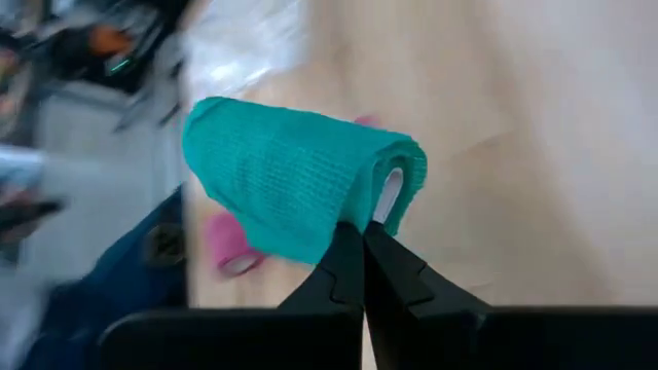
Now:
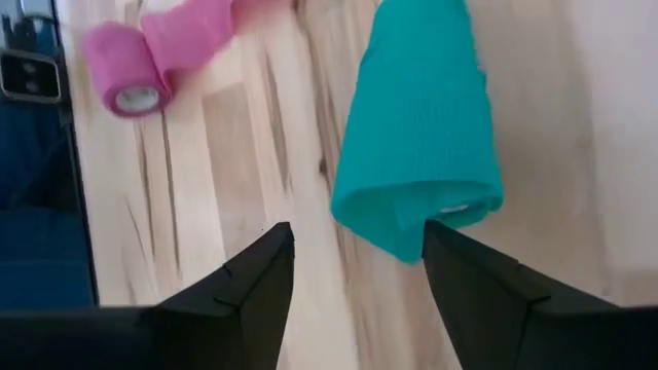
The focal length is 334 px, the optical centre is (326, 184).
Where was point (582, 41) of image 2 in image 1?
[571, 231]
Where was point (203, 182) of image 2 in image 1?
hidden
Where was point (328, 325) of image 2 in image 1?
out of view
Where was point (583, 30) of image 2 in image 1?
[570, 222]
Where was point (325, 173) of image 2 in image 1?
hidden
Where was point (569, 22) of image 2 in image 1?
[556, 215]
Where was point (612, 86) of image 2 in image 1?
[607, 270]
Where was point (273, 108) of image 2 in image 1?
hidden
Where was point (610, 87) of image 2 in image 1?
[606, 271]
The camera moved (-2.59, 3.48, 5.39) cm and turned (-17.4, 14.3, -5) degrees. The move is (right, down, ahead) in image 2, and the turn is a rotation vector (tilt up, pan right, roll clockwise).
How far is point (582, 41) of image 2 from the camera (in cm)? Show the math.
Match in image 1: (571, 231)
Lens distortion: small
With the camera's turn undone = (571, 231) rotated by (17.4, -14.3, 5) degrees = (460, 144)
Parallax in x = 460 - 582 = -122 px
Pixels from centre = 460 - 326 = 134 px
Depth = (focal length × move right - pixels from centre × move ahead) / parallax = (334 × (-2.59) - 134 × 5.39) / (-122) = (-865.06 - 722.26) / (-122) = -1587.32 / (-122) = 13.0 cm
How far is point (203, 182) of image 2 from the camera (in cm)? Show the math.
Match in image 1: hidden, so can't triangulate
Depth by eye ≈ 25.2 cm
